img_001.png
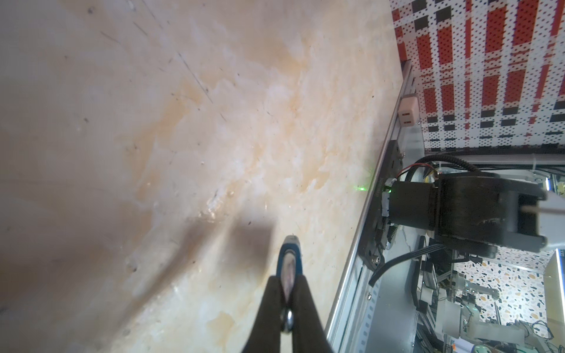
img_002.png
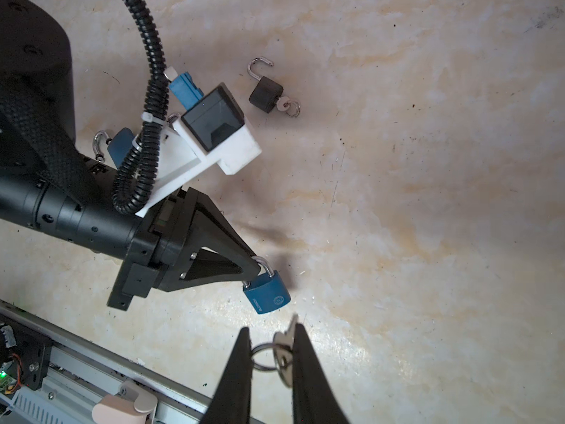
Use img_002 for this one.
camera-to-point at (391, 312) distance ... 23.1 centimeters.
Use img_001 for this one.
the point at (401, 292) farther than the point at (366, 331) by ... 14.6 centimeters.
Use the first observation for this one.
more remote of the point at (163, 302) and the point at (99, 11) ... The point at (163, 302).
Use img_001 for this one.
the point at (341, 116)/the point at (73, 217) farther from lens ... The point at (341, 116).
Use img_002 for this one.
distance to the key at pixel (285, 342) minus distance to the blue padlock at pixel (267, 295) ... -13.3 centimeters.
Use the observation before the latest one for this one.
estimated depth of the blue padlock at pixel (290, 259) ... 9.9 centimeters.
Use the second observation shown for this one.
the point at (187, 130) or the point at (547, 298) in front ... The point at (187, 130).
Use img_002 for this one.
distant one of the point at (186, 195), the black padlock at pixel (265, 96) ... The black padlock at pixel (265, 96).
